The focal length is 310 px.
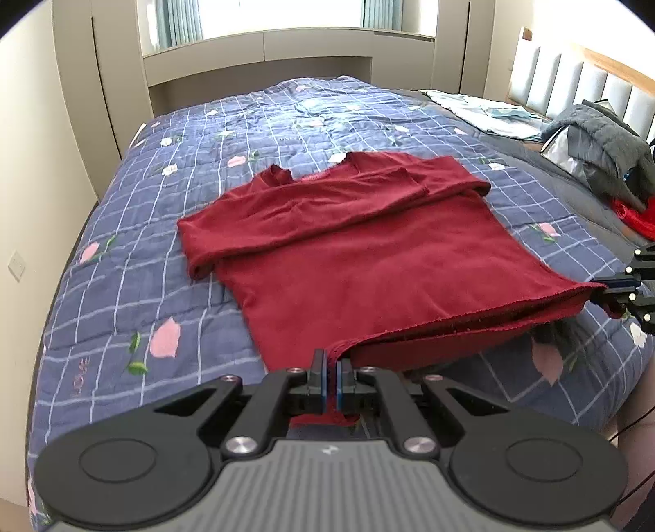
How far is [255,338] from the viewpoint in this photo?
0.956 feet

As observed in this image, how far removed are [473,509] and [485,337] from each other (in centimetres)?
17.2

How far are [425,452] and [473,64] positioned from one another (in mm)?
2573

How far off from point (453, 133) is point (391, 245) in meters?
0.559

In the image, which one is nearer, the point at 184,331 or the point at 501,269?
the point at 184,331

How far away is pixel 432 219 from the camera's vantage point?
1.381 feet

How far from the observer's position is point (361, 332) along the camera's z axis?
29.8 cm

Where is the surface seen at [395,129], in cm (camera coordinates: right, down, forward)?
(17.2, -40.6, 71.8)

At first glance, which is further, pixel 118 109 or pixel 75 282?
pixel 118 109

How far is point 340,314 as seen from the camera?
31.5 centimetres

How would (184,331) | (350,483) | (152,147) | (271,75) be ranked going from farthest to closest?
(271,75) → (152,147) → (184,331) → (350,483)

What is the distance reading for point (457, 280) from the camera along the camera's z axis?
0.330 metres

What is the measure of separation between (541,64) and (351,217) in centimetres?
180.9

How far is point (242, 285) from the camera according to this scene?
339 mm

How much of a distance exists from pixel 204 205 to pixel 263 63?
161.8 centimetres

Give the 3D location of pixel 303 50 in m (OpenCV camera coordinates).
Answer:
(-0.157, -1.371, 1.395)

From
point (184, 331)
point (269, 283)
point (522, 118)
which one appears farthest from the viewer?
point (522, 118)

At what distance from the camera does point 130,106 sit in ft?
4.102

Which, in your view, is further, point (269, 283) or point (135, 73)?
point (135, 73)

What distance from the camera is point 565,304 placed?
0.763ft

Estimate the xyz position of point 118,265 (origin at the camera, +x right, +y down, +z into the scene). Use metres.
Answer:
(-0.317, -0.026, 0.373)

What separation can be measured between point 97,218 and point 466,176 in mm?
740

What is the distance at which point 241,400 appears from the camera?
8.7 centimetres
